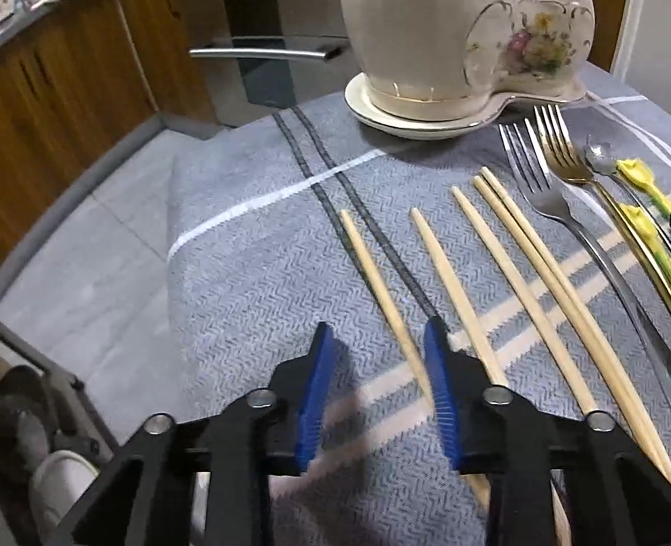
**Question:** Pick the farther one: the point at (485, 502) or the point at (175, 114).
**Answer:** The point at (175, 114)

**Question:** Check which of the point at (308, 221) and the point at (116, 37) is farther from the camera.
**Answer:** The point at (116, 37)

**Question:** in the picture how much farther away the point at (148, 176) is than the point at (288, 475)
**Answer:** 42.7 inches

